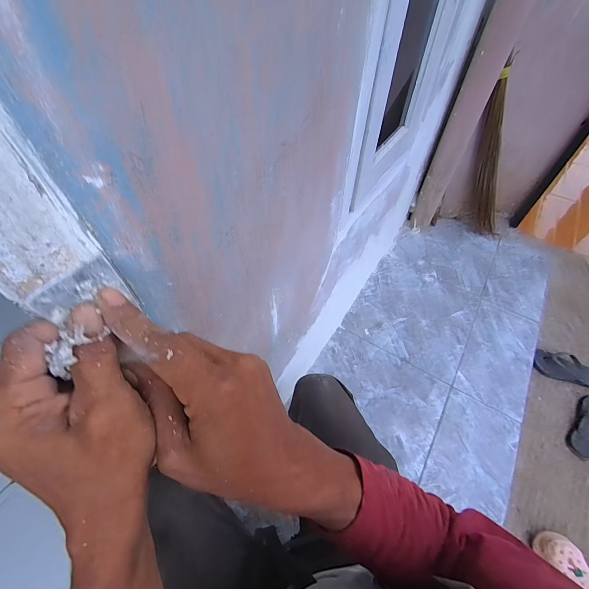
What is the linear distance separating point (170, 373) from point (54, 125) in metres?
0.138

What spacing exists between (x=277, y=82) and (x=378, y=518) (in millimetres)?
375

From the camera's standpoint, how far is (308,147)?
1.162 ft

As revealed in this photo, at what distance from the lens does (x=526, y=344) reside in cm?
99.7

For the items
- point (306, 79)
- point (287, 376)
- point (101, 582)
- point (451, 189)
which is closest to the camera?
point (101, 582)

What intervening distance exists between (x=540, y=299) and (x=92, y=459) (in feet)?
4.709

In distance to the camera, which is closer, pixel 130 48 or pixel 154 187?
pixel 130 48

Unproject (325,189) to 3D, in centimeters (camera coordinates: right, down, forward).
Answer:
(4.8, -16.2, 46.2)

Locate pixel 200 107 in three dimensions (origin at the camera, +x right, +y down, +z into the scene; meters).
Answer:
(-0.064, -0.128, 0.204)

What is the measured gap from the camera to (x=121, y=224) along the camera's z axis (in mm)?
193

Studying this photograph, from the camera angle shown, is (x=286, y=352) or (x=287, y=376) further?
(x=287, y=376)

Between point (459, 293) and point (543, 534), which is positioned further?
point (459, 293)

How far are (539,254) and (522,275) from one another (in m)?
0.178

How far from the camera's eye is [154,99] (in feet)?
0.573

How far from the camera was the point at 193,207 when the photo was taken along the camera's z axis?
240 mm

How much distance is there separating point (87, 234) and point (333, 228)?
1.511 feet

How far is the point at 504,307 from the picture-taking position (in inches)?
42.87

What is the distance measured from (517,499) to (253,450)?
3.224 feet

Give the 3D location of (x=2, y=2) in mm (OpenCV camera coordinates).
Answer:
(-109, -110, 112)

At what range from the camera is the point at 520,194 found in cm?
127.1

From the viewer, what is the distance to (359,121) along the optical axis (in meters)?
0.457

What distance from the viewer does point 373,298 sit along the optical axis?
110.2 centimetres

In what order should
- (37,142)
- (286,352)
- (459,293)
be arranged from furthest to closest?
(459,293)
(286,352)
(37,142)
